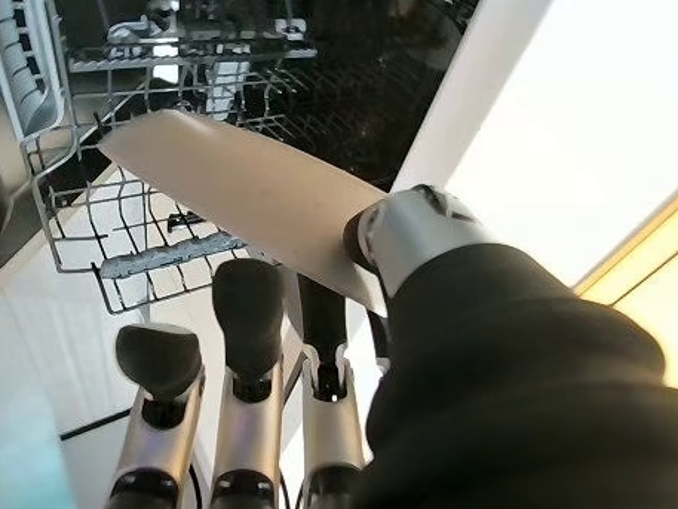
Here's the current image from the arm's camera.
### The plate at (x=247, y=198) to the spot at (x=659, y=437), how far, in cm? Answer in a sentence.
The plate at (x=247, y=198) and the spot at (x=659, y=437) are 10.4cm apart.

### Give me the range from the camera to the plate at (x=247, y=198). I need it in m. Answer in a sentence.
Seen from the camera, the plate at (x=247, y=198) lies at a depth of 0.127m.

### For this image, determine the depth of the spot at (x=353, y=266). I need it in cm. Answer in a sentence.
The range from the camera to the spot at (x=353, y=266) is 12.2cm.

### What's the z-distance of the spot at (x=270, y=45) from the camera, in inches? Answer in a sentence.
From the viewpoint of this photo, the spot at (x=270, y=45) is 18.5in away.

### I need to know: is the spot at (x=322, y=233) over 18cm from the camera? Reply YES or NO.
NO

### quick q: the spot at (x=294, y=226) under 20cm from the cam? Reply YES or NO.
YES

